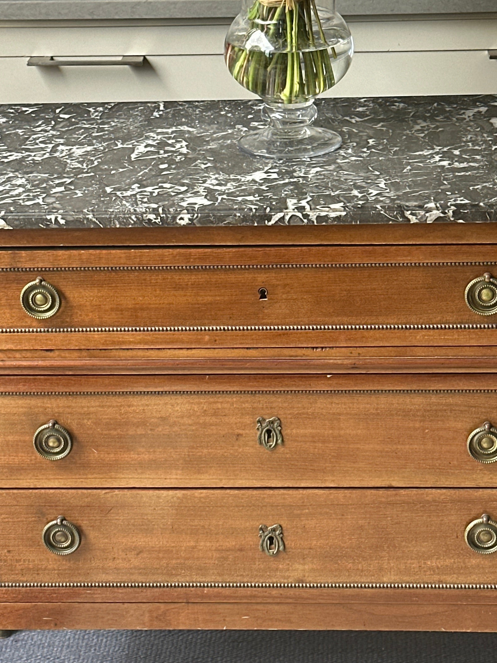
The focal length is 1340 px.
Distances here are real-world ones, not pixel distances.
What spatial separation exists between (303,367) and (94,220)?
33 centimetres

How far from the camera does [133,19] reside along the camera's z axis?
2.26 meters

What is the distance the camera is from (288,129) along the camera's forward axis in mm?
1863

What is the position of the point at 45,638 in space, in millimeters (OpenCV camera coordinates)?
(-351, 529, 2348)

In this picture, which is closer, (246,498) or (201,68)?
(246,498)

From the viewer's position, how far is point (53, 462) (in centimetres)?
180

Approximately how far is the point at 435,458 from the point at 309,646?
0.64 m

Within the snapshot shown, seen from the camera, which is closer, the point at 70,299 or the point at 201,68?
the point at 70,299

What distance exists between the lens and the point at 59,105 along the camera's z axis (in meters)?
2.07

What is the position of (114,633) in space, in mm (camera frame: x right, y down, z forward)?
(-231, 521, 2345)

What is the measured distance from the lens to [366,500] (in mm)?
1790

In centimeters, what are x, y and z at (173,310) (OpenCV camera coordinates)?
(-9, -3, 171)

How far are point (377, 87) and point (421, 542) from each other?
853mm

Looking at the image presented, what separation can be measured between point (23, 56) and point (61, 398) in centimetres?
79

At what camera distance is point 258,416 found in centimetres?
176

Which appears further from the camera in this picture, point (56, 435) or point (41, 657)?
point (41, 657)

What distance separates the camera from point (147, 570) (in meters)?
1.84

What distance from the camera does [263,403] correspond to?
175cm

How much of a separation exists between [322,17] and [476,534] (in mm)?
713

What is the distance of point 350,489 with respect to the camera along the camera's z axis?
1789 millimetres

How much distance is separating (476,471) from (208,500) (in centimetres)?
36
